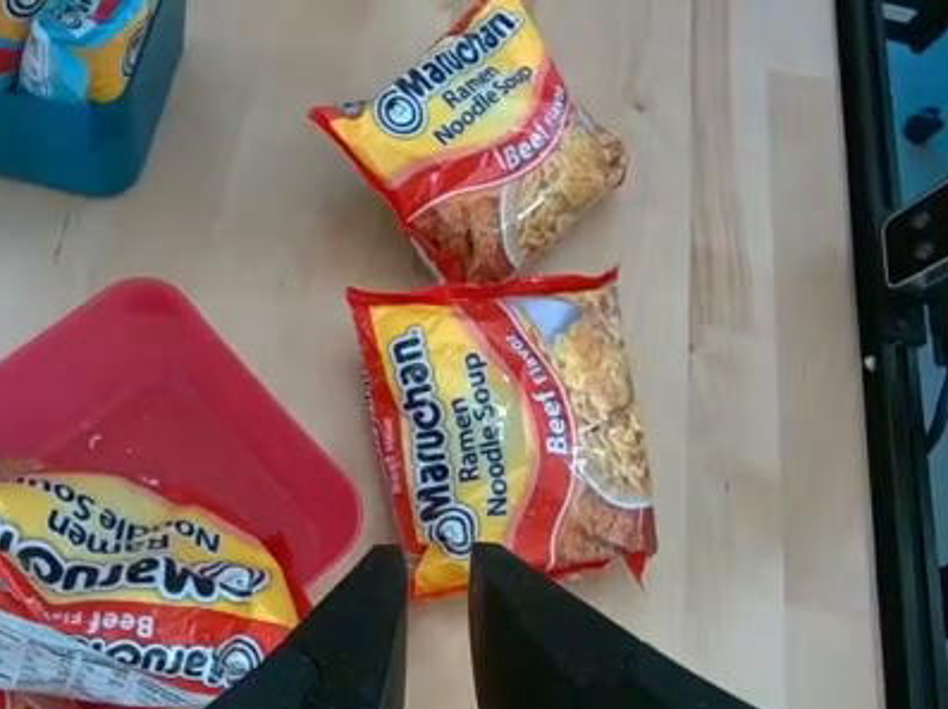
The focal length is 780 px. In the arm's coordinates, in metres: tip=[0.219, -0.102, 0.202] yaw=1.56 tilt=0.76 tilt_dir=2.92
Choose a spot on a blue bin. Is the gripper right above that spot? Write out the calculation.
Blue bin: at (58, 144)
Going straight down, the gripper lands at: (287, 687)
Offset right in the picture ≈ -0.107 m
Offset up in the picture ≈ 0.212 m
Picture right, in the arm's axes = (cos(yaw), sin(yaw)) = (cos(1.56), sin(1.56)) = (0.011, 1.000)
Picture up, in the arm's axes = (-sin(yaw), cos(yaw)) = (-1.000, 0.011)
Move = offset right × picture right + offset up × picture up = -0.107 × (0.011, 1.000) + 0.212 × (-1.000, 0.011) = (-0.213, -0.105) m
New position = tip + move = (0.219, -0.102) + (-0.213, -0.105) = (0.006, -0.207) m
Length of the move = √((-0.213)² + (-0.105)²) = 0.237 m
Lined up (within 0.02 m)? 0.237 ≥ 0.02, so no
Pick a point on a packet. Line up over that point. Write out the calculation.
Packet: at (488, 158)
Going straight down, the gripper lands at: (287, 687)
Offset right in the picture ≈ 0.076 m
Offset up in the picture ≈ 0.218 m
Picture right, in the arm's axes = (cos(yaw), sin(yaw)) = (cos(1.56), sin(1.56)) = (0.011, 1.000)
Picture up, in the arm's axes = (-sin(yaw), cos(yaw)) = (-1.000, 0.011)
Move = offset right × picture right + offset up × picture up = 0.076 × (0.011, 1.000) + 0.218 × (-1.000, 0.011) = (-0.217, 0.078) m
New position = tip + move = (0.219, -0.102) + (-0.217, 0.078) = (0.002, -0.024) m
Length of the move = √((-0.217)² + 0.078²) = 0.231 m
Lined up before the move (within 0.02 m)? 0.231 ≥ 0.02, so no
